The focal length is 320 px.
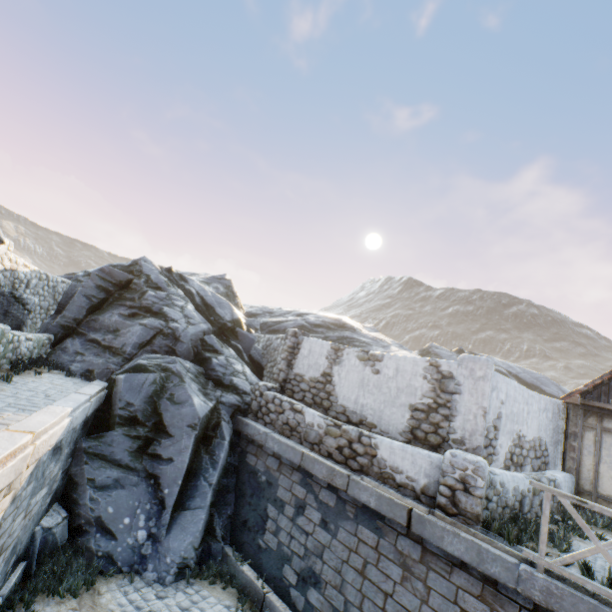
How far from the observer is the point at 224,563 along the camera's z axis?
25.8 ft

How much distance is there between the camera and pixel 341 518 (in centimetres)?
699

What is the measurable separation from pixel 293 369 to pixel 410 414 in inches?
171

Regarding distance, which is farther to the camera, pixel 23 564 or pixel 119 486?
pixel 119 486

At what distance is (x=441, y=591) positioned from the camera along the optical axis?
17.8 feet

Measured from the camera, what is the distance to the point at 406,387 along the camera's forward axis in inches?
321

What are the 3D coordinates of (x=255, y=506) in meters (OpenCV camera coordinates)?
(-1.35, 5.34, 8.50)

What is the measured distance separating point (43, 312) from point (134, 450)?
7.23 meters

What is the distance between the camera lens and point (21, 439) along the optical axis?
4.33 metres

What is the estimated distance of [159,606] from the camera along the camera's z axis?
255 inches

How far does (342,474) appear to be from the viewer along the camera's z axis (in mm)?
7169

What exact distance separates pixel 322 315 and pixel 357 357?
1561cm

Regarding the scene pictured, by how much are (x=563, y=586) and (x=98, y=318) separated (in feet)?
44.0

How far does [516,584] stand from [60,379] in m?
10.9

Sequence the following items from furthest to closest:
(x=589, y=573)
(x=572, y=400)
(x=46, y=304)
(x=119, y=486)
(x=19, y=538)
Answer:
1. (x=46, y=304)
2. (x=572, y=400)
3. (x=119, y=486)
4. (x=19, y=538)
5. (x=589, y=573)

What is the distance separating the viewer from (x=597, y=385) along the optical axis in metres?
9.06

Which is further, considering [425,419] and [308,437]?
[308,437]

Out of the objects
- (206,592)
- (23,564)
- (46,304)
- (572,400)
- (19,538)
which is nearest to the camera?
(19,538)

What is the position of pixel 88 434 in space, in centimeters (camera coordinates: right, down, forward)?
(-578, 344, 850)

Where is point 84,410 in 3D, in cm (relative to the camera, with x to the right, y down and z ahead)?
(-487, 232, 703)

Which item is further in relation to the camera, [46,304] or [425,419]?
[46,304]

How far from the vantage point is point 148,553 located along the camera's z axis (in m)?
7.43

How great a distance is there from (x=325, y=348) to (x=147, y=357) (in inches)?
219
